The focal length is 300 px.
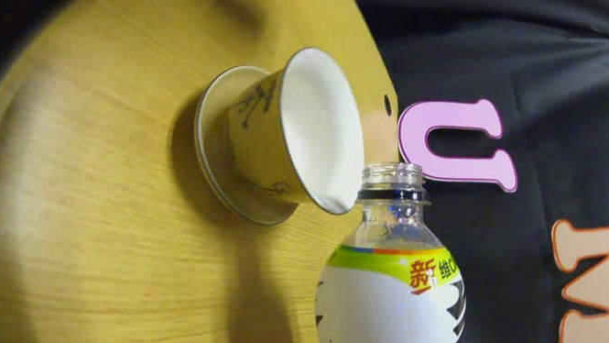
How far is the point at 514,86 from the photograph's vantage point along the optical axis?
0.57 m

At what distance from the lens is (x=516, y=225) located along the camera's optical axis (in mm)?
502

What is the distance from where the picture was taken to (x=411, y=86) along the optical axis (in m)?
0.70

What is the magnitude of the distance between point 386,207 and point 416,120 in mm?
637

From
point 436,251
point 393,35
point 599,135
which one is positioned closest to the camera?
point 436,251

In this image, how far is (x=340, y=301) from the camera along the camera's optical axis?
0.09 meters

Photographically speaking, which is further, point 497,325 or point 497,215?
point 497,215

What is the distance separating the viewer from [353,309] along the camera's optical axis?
86 mm

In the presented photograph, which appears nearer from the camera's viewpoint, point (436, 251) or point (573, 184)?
point (436, 251)

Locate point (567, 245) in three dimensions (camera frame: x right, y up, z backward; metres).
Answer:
(0.547, -0.146, -0.414)

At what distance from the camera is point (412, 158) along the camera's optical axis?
2.188 feet

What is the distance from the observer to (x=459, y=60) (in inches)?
25.45

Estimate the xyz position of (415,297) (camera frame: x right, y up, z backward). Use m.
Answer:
(0.034, -0.045, -0.080)

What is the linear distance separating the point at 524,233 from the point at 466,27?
65.1 cm

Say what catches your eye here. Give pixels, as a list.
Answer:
- teacup (283, 134)
- water bottle (390, 322)
- wooden table (81, 271)

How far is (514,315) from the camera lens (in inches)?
16.20

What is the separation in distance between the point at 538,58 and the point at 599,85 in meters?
0.19

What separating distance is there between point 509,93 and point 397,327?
0.74 m
